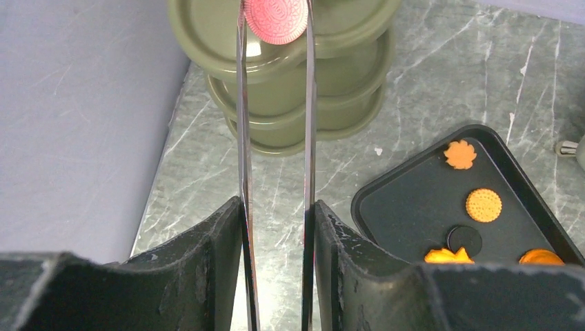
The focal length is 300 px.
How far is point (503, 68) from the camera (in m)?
0.450
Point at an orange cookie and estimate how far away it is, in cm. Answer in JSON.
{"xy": [484, 203], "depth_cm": 42.5}
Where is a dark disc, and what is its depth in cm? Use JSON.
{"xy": [463, 237], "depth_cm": 42.0}
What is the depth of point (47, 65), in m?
0.277
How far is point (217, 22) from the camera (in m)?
0.223
